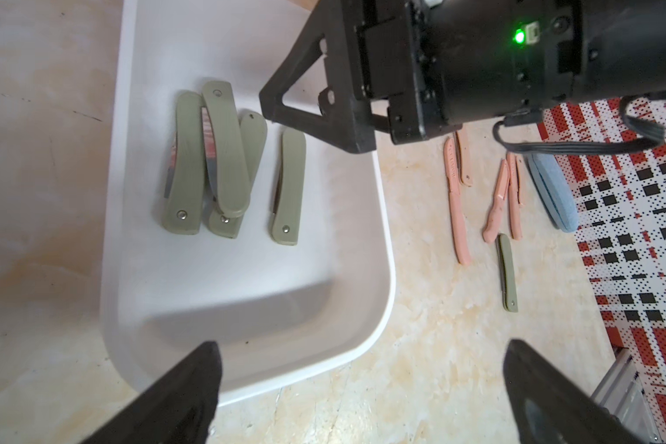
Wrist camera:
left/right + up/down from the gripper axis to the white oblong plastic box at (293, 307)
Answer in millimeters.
To line the gripper up with the white oblong plastic box at (293, 307) in its own frame, it should move 51 mm left and 93 mm down.
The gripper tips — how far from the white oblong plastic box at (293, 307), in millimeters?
About 149 mm from the white oblong plastic box at (293, 307).
